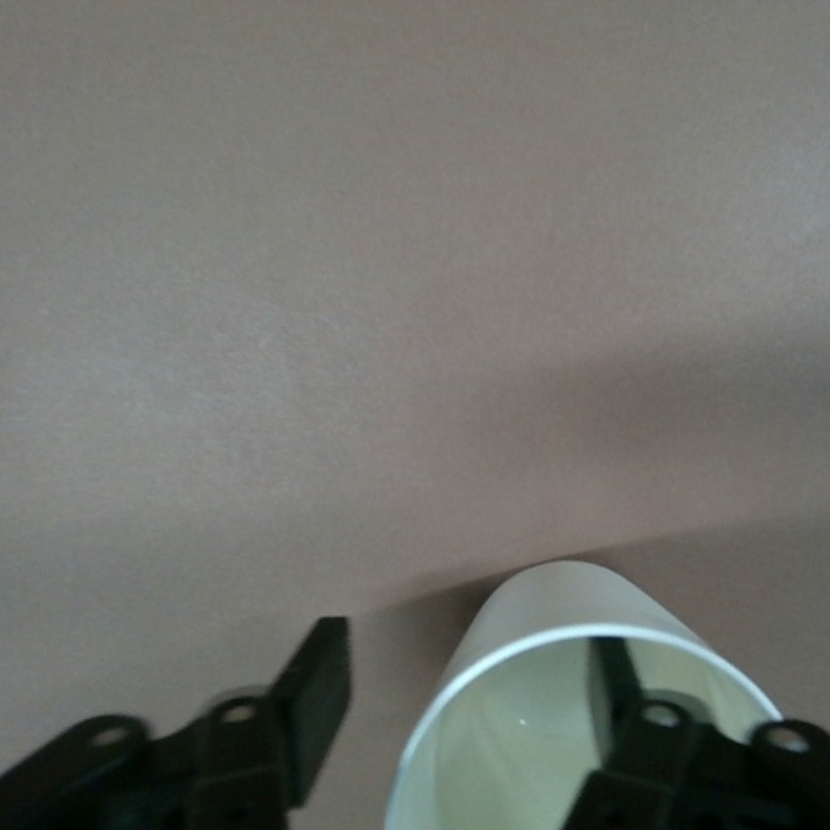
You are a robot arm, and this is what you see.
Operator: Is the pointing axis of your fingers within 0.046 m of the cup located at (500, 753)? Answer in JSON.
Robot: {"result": true}
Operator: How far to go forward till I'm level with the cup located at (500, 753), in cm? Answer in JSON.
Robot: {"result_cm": 2.0}
